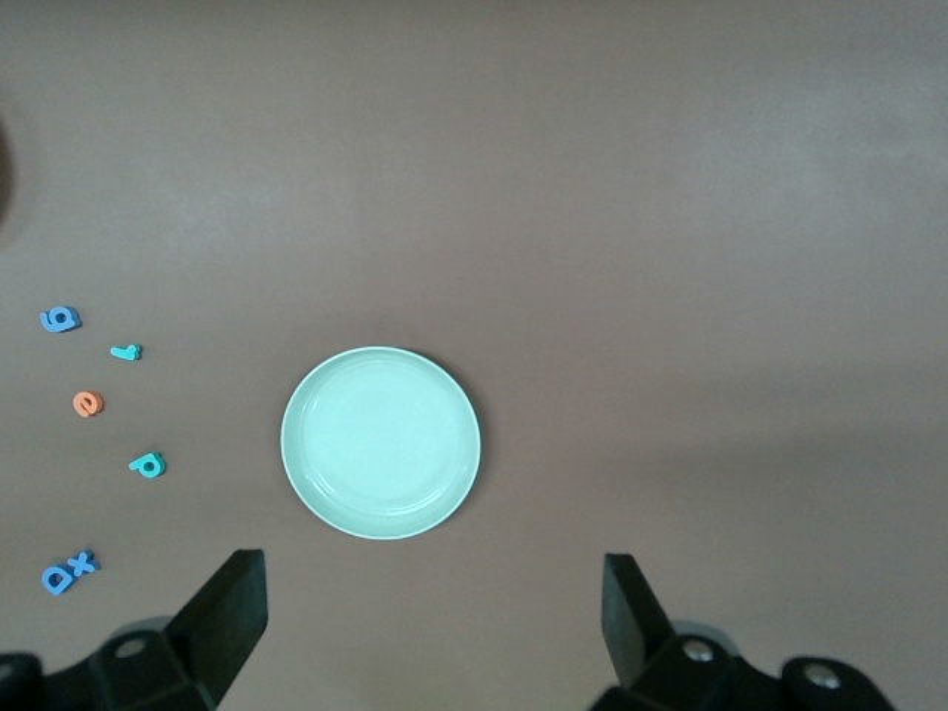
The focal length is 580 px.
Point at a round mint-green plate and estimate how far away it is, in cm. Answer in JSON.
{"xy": [379, 437], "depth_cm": 58.5}
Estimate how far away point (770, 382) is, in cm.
56.5
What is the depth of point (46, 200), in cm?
56.4
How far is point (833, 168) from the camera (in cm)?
53.2
